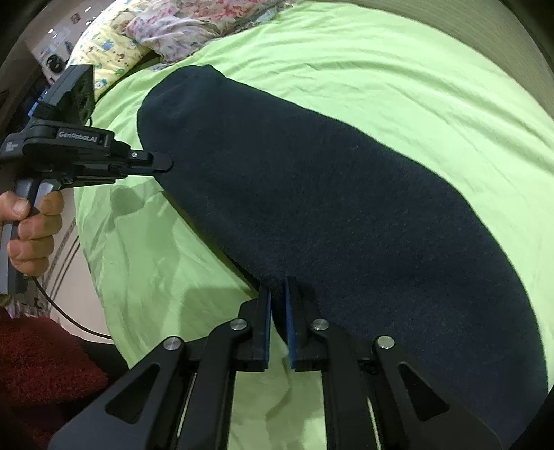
Camera distance of point column 264, row 64 in inches? No need to be exact. Write numbers in words. -> Nine inches.
Kindly provide the distance between point column 199, row 144 and point column 307, row 178. (Unit: inches) No need to be exact. Write numbers in words. -> Four inches.
Depth check: is point column 352, row 176 in front of point column 187, row 183 from the camera's point of view? -> Yep.
How far apart are point column 352, row 176 and point column 304, row 395 in real space, point to point in inches? No need to be exact. Write numbers in words. -> Seven inches.
Next: point column 307, row 178 or point column 199, row 144, which is closer to the camera? -> Point column 307, row 178.
In this image, is point column 436, row 203 over 3 inches away from the camera? -> Yep.
What's the distance to point column 304, row 395 from the camera position in inches? No need to be exact. Write numbers in words. -> Five inches.
